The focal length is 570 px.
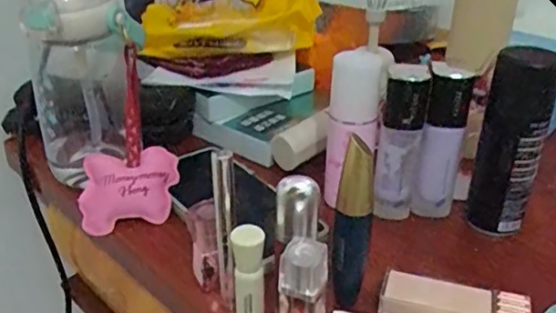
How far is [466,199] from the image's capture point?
458 millimetres

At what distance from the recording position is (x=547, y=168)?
0.562 metres

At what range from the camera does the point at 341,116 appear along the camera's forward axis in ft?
1.427

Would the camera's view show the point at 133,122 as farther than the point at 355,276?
Yes

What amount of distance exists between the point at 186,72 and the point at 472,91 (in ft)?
0.891

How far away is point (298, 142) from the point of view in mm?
497

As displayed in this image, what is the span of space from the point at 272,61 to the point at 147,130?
153mm

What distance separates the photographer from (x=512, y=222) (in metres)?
0.435

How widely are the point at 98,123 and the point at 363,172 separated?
0.255m

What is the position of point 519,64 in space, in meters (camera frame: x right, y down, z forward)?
(0.166, -0.064, 0.394)

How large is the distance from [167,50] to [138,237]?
0.220m

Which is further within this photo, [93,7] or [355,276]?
[93,7]

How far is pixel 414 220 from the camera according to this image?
0.462 meters

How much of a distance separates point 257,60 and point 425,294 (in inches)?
12.50

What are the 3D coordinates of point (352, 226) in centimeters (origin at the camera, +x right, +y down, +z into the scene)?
(4.5, 4.2, 34.6)

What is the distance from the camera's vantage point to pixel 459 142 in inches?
17.10

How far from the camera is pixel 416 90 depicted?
1.335 ft

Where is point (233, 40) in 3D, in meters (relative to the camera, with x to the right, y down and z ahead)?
(-0.045, -0.119, 0.583)

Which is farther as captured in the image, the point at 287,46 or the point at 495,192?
the point at 287,46

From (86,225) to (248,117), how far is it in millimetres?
193

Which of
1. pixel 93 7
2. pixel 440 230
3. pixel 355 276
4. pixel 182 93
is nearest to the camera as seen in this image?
pixel 355 276

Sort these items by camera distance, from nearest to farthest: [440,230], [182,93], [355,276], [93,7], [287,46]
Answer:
1. [355,276]
2. [93,7]
3. [440,230]
4. [182,93]
5. [287,46]

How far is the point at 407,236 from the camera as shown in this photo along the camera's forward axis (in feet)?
1.516
